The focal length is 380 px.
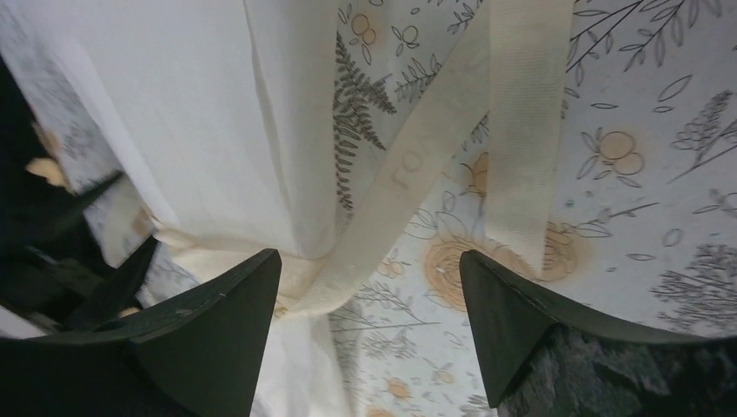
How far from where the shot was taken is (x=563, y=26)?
0.120 metres

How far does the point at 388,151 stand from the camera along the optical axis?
0.179 m

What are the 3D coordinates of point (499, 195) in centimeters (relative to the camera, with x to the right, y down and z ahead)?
(5.3, -0.7, 15.7)

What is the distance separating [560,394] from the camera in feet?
0.238

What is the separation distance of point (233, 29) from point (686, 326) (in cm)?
19.7

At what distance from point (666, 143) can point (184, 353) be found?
14.7 centimetres

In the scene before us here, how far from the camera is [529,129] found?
139mm

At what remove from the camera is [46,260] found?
282mm

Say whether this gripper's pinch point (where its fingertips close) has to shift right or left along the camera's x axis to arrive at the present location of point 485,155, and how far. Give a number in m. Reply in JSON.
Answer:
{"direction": "right", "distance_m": 0.047}

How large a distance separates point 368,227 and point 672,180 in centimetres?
10.9

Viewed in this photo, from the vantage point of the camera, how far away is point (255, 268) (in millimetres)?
122

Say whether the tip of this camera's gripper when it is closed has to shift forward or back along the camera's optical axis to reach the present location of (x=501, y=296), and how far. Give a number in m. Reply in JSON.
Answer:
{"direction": "back", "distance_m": 0.044}

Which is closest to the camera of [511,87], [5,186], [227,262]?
[511,87]

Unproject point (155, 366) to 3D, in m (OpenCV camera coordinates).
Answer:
(-0.038, 0.027, 0.066)

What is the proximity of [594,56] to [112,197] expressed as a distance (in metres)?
0.459

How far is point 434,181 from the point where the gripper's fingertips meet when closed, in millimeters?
48

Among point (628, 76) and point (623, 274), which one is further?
point (623, 274)

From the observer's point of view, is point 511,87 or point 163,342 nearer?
point 163,342

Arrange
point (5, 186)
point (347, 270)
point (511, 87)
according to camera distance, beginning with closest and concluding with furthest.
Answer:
1. point (511, 87)
2. point (347, 270)
3. point (5, 186)

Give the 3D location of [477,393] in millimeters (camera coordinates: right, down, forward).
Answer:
(61, 104, 214)

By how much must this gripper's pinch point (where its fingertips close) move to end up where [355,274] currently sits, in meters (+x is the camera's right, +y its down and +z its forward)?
(-0.006, 0.009, 0.017)

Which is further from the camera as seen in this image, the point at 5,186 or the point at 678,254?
the point at 5,186

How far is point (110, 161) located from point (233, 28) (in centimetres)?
31.4

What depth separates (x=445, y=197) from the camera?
0.563 ft

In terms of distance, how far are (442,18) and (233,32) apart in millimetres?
77

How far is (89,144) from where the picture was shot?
0.381 m

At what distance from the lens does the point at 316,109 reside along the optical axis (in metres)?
0.147
